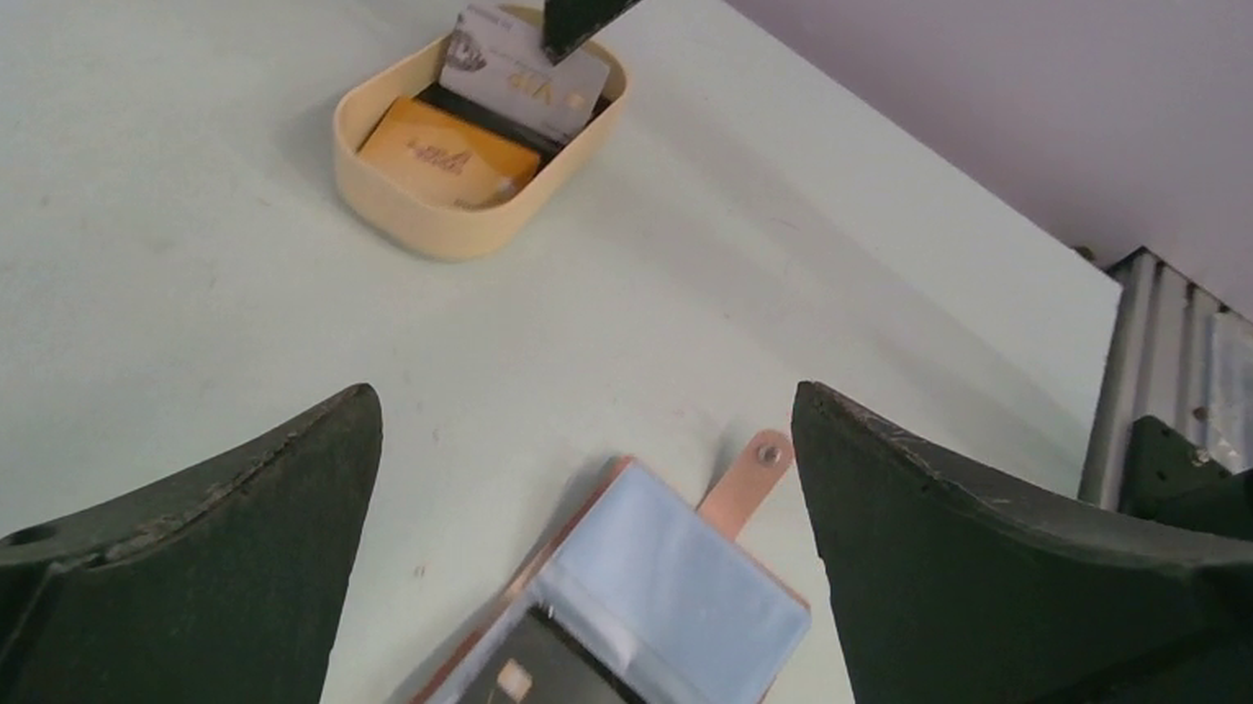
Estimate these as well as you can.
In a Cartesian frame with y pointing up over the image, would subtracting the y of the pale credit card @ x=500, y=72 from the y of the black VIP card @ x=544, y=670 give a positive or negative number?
negative
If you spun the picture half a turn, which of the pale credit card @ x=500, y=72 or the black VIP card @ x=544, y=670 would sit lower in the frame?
the pale credit card
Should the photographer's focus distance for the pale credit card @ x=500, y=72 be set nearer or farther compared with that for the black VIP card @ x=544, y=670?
farther
